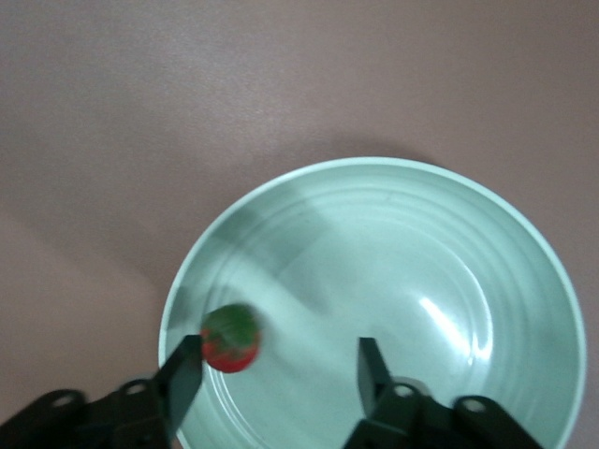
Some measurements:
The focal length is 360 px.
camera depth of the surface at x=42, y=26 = 18.3 centimeters
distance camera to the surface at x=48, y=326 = 20.5 centimeters
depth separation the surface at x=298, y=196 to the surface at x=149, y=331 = 2.9 centimeters
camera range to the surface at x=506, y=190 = 18.3 centimeters
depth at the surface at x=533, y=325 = 17.7 centimeters
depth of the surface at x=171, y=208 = 19.3 centimeters
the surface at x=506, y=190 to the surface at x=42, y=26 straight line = 25.0 centimeters
